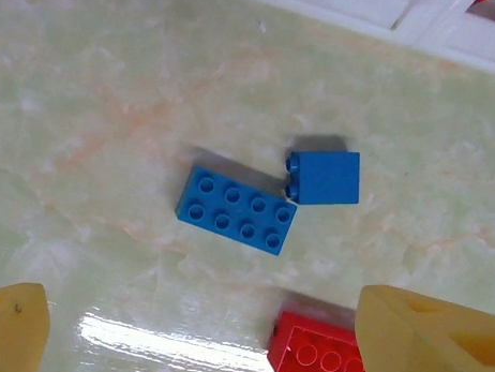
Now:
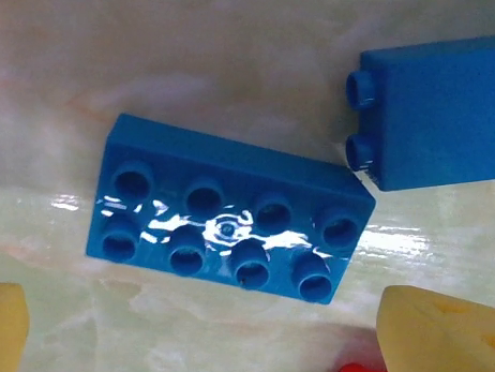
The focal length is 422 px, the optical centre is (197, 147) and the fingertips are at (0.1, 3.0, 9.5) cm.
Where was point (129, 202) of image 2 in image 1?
[203, 193]
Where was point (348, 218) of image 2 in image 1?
[287, 210]
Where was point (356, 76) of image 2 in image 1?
[289, 159]
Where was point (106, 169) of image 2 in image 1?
[196, 180]
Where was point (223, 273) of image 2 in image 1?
[236, 232]
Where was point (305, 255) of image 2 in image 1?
[270, 228]
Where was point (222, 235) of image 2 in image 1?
[237, 213]
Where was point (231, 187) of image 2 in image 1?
[243, 192]
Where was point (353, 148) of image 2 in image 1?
[288, 188]
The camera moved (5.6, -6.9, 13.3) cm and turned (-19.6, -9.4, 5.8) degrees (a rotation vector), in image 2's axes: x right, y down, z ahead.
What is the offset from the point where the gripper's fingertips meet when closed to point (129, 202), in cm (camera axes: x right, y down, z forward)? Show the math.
In image 1: (203, 193)
Lens distortion: small
Corrected for the turn = (203, 193) rotated by (19.6, 9.4, -5.8) degrees = (272, 42)
Parallax in y = 42 - 202 = -160 px
Pixels from centre = 42 - 147 = -105 px
Depth = (focal length * move down - pixels from centre * move ahead) / parallax = (422 * (-6.9) - (-105) * 13.3) / (-160) = (-2911.8 - (-1396.5)) / (-160) = -1515.3 / (-160) = 9.5 cm
Right of the camera = (x - centre x) * depth / focal length = (129 - 197) * 9.5 / 422 = -1.5 cm
Down from the camera = (y - centre y) * depth / focal length = (202 - 147) * 9.5 / 422 = 1.2 cm
From the fingertips = (right, down, depth) - fingertips = (-1.5, 1.2, 9.5) - (0.1, 3.0, 9.5) = (-1.6, -1.8, 0.0) cm
If I closed now, would that point be between the fingertips? maybe
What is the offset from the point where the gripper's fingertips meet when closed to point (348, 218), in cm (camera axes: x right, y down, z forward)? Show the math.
In image 1: (287, 210)
Lens distortion: small
Corrected for the turn = (287, 210) rotated by (19.6, 9.4, -5.8) degrees = (364, 50)
Parallax in y = 50 - 218 = -168 px
Pixels from centre = 50 - 147 = -97 px
Depth = (focal length * move down - pixels from centre * move ahead) / parallax = (422 * (-6.9) - (-97) * 13.3) / (-168) = (-2911.8 - (-1290.1)) / (-168) = -1621.7 / (-168) = 9.7 cm
Right of the camera = (x - centre x) * depth / focal length = (348 - 197) * 9.7 / 422 = 3.5 cm
Down from the camera = (y - centre y) * depth / focal length = (218 - 147) * 9.7 / 422 = 1.6 cm
From the fingertips = (right, down, depth) - fingertips = (3.5, 1.6, 9.7) - (0.1, 3.0, 9.5) = (3.4, -1.4, 0.2) cm
If I closed now, would that point be between the fingertips? maybe
